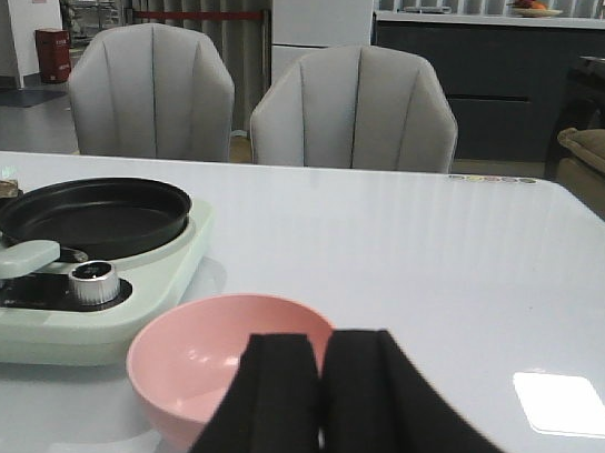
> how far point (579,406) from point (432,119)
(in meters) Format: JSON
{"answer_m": 0.920}
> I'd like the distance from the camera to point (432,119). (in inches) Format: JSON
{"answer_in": 48.3}
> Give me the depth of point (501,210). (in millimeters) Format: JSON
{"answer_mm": 752}
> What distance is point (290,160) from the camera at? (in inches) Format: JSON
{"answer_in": 52.3}
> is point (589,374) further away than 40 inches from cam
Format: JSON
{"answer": false}
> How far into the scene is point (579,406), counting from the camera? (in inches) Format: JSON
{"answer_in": 15.4}
